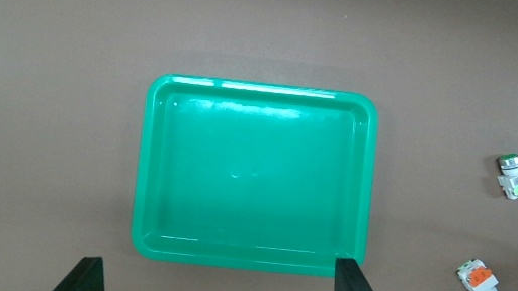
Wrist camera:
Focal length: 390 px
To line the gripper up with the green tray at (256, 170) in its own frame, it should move 3 cm right and 5 cm down.
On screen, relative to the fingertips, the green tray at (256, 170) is higher.
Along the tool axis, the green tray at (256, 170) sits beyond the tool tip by 42 cm.
